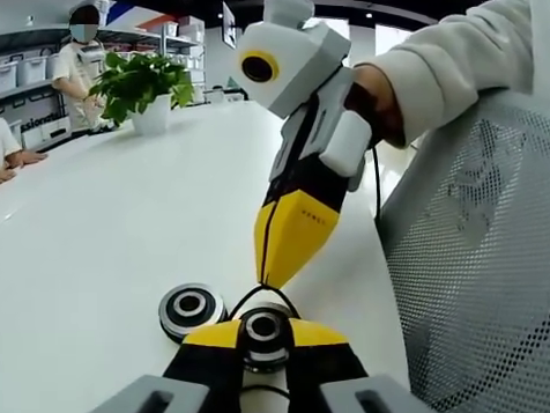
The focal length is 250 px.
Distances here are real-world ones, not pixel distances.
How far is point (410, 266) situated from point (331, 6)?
5636 millimetres

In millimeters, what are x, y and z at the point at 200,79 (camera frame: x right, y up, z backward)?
(-1398, 2394, -3987)

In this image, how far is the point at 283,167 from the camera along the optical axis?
154mm

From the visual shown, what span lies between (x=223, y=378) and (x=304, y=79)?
0.532 feet

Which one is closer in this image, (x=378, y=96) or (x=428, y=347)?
(x=428, y=347)

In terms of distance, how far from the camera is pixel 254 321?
125 millimetres

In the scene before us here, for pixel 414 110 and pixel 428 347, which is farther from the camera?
pixel 414 110

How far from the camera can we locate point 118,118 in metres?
0.628

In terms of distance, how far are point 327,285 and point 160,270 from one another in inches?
5.38

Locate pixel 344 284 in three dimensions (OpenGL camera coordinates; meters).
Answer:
(0.054, -0.060, -0.176)

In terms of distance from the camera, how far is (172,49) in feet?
10.710

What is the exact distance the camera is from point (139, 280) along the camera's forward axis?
17.1 centimetres

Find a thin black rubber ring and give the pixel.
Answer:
(243, 301)

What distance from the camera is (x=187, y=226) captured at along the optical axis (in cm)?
24.2

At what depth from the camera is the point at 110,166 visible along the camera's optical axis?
0.435 meters

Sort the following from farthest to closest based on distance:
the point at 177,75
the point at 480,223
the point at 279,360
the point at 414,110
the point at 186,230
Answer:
the point at 177,75 > the point at 186,230 > the point at 414,110 > the point at 480,223 > the point at 279,360

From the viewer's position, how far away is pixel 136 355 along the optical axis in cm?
11.3

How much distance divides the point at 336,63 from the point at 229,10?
7.262 ft

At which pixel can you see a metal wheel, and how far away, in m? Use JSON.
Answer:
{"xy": [265, 336], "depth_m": 0.117}
